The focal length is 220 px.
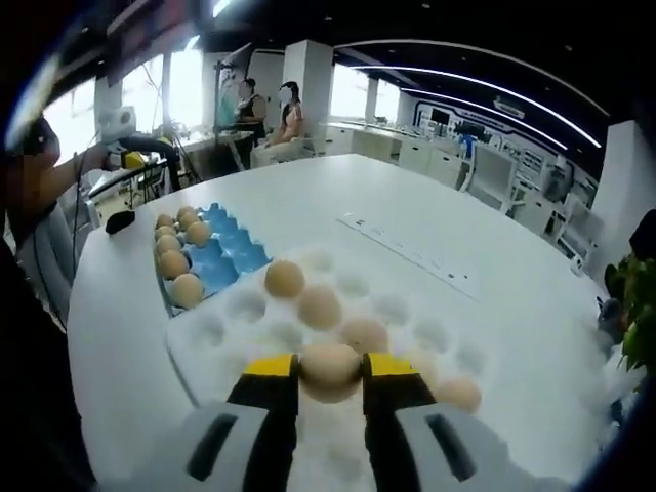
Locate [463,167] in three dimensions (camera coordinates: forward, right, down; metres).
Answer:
(1.909, 1.455, -0.920)

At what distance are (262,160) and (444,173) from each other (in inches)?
75.72

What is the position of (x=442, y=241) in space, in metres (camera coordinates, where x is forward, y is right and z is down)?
(0.393, 0.224, -0.020)

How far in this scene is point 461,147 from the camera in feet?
6.188

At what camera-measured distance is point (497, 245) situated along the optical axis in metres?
0.413

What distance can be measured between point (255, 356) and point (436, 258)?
0.319 m

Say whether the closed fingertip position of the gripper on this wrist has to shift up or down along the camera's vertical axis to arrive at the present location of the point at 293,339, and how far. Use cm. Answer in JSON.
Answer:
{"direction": "down", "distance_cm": 2.2}

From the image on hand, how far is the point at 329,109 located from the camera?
12.960ft

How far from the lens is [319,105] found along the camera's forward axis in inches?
145.88

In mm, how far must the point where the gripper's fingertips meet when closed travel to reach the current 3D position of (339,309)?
71

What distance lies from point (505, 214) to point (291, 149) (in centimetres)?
205.7

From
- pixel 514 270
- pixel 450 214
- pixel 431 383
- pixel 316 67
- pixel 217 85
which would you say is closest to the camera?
pixel 431 383

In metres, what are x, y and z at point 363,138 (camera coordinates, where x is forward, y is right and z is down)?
(2.911, 0.486, -1.697)

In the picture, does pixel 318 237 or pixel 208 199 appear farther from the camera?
pixel 208 199

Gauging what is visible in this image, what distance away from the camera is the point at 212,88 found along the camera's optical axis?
2824mm

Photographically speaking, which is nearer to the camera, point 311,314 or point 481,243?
point 311,314

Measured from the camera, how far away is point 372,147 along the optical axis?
3.141m

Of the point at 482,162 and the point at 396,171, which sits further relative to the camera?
the point at 482,162

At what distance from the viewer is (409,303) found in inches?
8.67

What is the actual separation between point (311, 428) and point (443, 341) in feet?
0.486

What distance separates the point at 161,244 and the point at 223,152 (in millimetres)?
2005

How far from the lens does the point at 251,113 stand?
200.5 centimetres

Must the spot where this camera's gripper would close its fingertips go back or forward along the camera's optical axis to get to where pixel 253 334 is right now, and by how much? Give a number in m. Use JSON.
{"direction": "forward", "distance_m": 0.047}

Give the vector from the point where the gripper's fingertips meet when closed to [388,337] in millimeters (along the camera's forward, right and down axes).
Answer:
(41, 38, 18)

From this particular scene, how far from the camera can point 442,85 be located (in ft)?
14.579

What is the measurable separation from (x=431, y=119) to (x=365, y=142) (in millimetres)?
2936

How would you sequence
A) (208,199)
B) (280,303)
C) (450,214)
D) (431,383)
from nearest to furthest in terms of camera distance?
(431,383) → (280,303) → (208,199) → (450,214)
